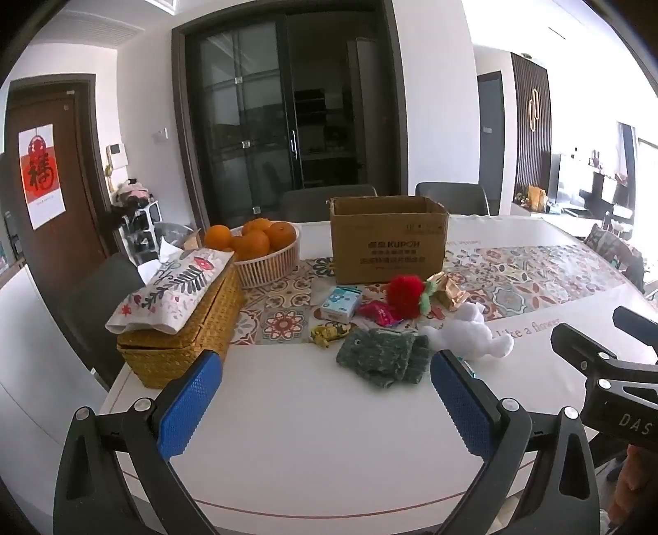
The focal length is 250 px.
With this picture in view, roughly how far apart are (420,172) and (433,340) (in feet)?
5.104

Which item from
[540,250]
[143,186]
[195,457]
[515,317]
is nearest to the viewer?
[195,457]

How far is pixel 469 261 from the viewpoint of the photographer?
573 mm

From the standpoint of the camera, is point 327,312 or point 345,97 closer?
point 327,312

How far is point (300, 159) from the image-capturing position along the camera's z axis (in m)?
1.615

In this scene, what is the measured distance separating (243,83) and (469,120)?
1.610 m

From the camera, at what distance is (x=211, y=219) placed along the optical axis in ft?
5.949

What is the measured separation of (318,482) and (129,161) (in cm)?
227.0

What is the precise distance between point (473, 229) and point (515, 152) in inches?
99.77

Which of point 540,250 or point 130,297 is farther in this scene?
point 540,250

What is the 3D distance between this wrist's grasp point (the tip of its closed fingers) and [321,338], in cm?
26.0

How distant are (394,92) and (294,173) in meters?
0.923

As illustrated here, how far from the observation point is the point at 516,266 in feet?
1.753

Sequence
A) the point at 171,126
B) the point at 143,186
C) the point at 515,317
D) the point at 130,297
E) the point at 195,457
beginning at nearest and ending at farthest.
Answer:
the point at 195,457
the point at 130,297
the point at 515,317
the point at 171,126
the point at 143,186

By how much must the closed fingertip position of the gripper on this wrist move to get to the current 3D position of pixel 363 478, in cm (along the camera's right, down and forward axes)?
(4.1, 18.1, 8.0)

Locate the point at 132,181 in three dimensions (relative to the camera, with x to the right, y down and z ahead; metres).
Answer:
(-1.531, -0.780, 1.453)

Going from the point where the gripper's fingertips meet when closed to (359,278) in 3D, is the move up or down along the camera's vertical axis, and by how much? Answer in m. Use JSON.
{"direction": "up", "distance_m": 0.037}

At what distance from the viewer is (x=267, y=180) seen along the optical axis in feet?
5.516

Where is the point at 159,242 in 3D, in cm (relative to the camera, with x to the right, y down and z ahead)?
(-123.9, -27.8, 157.8)

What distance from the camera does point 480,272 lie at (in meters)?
0.530

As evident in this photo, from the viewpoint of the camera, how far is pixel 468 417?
6.9 cm

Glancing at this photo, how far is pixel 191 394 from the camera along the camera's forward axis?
78 mm

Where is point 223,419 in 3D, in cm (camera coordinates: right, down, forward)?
(-13.9, 18.7, 28.4)

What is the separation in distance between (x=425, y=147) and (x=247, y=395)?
1.747 m

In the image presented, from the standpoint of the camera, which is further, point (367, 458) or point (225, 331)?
point (225, 331)

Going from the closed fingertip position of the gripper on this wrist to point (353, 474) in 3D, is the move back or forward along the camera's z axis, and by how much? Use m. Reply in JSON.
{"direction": "forward", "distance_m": 0.086}

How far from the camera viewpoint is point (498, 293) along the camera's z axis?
17.88 inches
